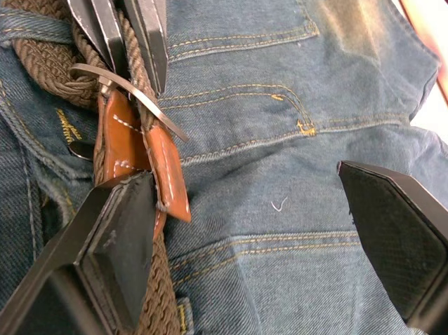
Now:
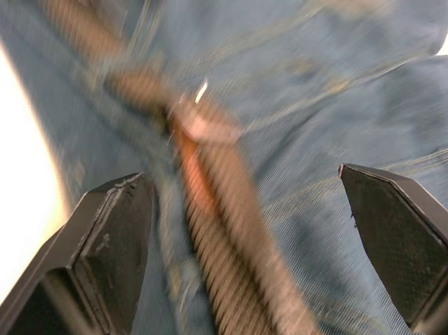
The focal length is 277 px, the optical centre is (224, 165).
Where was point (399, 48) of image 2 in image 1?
[385, 103]
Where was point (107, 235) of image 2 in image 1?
on the gripper
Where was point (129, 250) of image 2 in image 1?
on the gripper
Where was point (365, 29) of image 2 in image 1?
[359, 71]
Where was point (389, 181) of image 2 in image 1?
on the gripper
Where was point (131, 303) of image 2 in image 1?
on the gripper
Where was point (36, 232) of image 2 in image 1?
out of view
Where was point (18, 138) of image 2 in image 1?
out of view
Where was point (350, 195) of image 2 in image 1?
on the gripper
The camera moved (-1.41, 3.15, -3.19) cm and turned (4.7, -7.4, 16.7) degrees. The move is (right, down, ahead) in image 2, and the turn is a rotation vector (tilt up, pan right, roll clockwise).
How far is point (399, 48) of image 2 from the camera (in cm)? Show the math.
Same point in image 1: (385, 103)
Lens distortion: small
Corrected for the turn = (385, 103) rotated by (-4.7, 7.4, -16.7) degrees = (408, 71)
Shift in y = 71 - 48 = 23 px
Pixels from centre = 71 - 165 = -94 px
Depth = (focal length × move down - pixels from centre × move ahead) / shift = (277 × 3.15 - (-94) × (-3.19)) / 23 = (872.55 - 299.86) / 23 = 572.69 / 23 = 24.9 cm
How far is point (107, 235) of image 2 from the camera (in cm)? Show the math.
Same point in image 1: it moves with the camera, so can't triangulate
Estimated depth ≈ 6.4 cm
